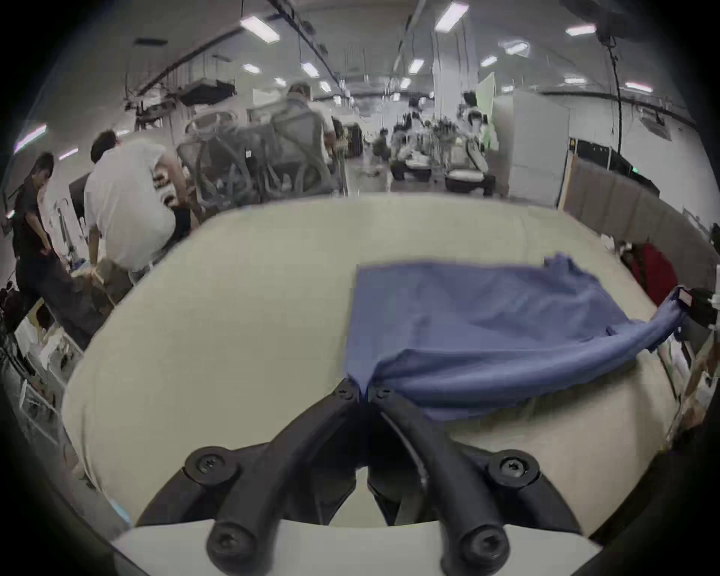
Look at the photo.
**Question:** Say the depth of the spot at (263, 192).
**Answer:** 1428 millimeters

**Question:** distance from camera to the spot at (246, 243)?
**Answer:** 610 millimeters

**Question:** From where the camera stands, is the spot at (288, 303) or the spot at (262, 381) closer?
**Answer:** the spot at (262, 381)

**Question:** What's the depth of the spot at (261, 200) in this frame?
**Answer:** 1557 millimeters

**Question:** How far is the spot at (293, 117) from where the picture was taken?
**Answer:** 815 millimeters

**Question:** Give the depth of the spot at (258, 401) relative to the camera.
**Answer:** 231 millimeters

